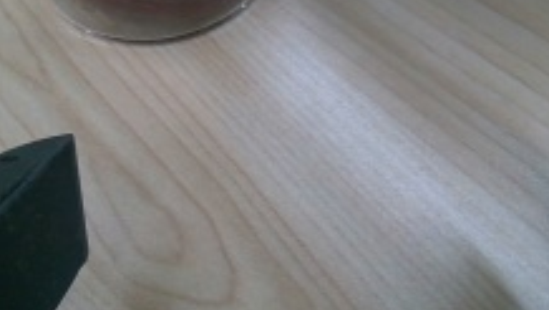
> distance camera the point at <220, 54>
A rough figure will do.
About 134 millimeters.
> From the camera's viewpoint, is the point at <104, 303> closer in than the point at <54, 6>? Yes or no?
Yes.
> What depth would a depth sensor at the camera report for the point at <117, 119>? A rough figure will do.
About 127 millimeters.
> Could you estimate how far the point at <240, 273> is from the camera? A rough figure will do.
About 114 millimeters.
> The point at <343, 306>: more than 200 millimeters from the lens or not? Yes or no?
No.
> How far back from the lens is the point at <338, 185>? A rough figure will do.
About 121 millimeters.
